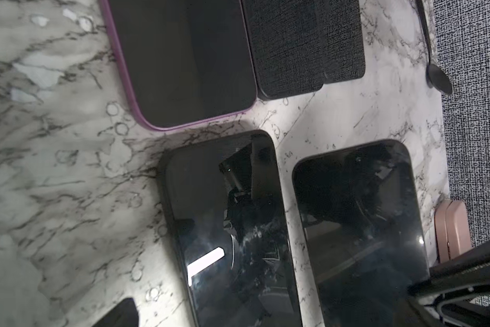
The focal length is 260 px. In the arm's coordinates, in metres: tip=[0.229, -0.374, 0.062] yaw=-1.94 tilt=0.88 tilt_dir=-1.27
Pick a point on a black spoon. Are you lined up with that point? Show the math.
Black spoon: at (438, 79)
Where the gripper would land if lowered vertically: (196, 278)
Error right in the picture ≈ 0.395 m
Error up in the picture ≈ 0.181 m
Picture right, in the arm's axes = (cos(yaw), sin(yaw)) = (cos(-1.94), sin(-1.94)) = (-0.361, -0.933)
Picture up, in the arm's axes = (-sin(yaw), cos(yaw)) = (0.933, -0.361)
Move = error right × picture right + error up × picture up = 0.395 × (-0.361, -0.933) + 0.181 × (0.933, -0.361) = (0.026, -0.434) m
Target = tip + move = (0.229, -0.374) + (0.026, -0.434) = (0.255, -0.808) m
Distance to move = √(0.026² + (-0.434)²) = 0.435 m
Lined up (within 0.02 m)? 0.435 ≥ 0.02, so no
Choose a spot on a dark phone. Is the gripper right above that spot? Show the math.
Dark phone: at (354, 190)
Where the gripper would land if lowered vertically: (196, 278)
Error right in the picture ≈ 0.085 m
Error up in the picture ≈ 0.038 m
Picture right, in the arm's axes = (cos(yaw), sin(yaw)) = (cos(-1.94), sin(-1.94)) = (-0.361, -0.933)
Picture up, in the arm's axes = (-sin(yaw), cos(yaw)) = (0.933, -0.361)
Move = error right × picture right + error up × picture up = 0.085 × (-0.361, -0.933) + 0.038 × (0.933, -0.361) = (0.005, -0.093) m
Target = tip + move = (0.229, -0.374) + (0.005, -0.093) = (0.234, -0.467) m
Distance to move = √(0.005² + (-0.093)²) = 0.093 m
Lined up (within 0.02 m)? 0.093 ≥ 0.02, so no
